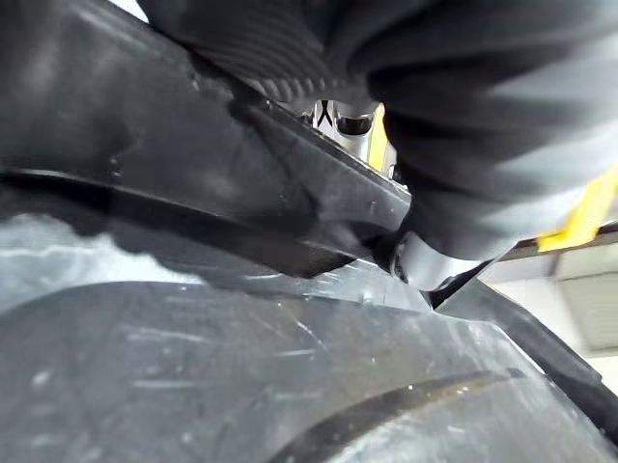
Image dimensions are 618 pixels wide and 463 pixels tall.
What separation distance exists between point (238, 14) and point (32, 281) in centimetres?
7.4

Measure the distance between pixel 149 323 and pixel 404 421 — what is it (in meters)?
0.086

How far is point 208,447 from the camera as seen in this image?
0.223ft

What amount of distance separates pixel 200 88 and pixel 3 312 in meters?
0.067

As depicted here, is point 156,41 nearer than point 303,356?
Yes

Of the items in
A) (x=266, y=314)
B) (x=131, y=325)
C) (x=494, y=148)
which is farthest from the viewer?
(x=266, y=314)

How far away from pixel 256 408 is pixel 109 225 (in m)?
0.067

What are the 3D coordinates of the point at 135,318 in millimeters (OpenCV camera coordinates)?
(-45, 18, 76)

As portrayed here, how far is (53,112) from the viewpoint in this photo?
0.073 m

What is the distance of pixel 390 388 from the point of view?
0.366ft

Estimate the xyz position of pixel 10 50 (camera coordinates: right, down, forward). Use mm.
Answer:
(-64, -42, 62)

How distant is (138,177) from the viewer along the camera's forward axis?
88 mm

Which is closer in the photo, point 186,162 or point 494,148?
point 494,148

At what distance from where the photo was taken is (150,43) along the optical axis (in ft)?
0.224

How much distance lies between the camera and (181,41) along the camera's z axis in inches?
2.84

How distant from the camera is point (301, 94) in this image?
8.2cm

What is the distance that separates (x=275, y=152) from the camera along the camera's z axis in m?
0.094

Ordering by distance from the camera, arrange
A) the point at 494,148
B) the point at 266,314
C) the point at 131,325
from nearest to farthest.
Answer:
the point at 494,148 < the point at 131,325 < the point at 266,314

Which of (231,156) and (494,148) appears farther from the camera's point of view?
(231,156)

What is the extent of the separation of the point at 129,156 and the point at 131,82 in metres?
0.020

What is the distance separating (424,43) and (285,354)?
0.284ft

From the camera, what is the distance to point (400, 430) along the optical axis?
3.90 inches

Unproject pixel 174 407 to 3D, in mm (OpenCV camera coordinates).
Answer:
(-32, 36, 69)
